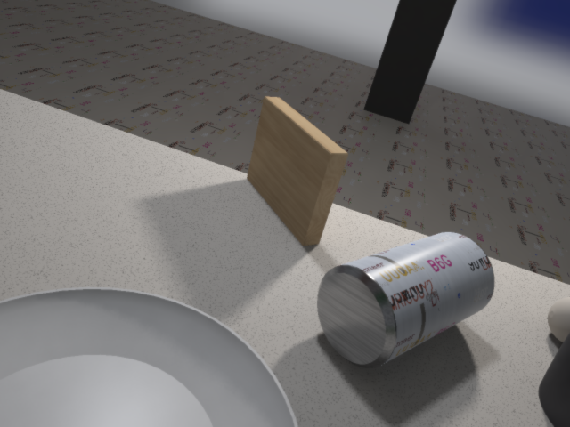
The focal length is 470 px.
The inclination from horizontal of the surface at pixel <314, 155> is 90°.
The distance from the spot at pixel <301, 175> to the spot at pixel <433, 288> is 15.5 cm.
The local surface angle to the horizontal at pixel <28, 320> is 26°.
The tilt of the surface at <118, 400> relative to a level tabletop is 0°.
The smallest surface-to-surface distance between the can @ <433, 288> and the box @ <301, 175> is 6.9 cm.
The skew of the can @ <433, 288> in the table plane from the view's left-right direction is 37°.
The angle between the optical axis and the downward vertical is 60°.
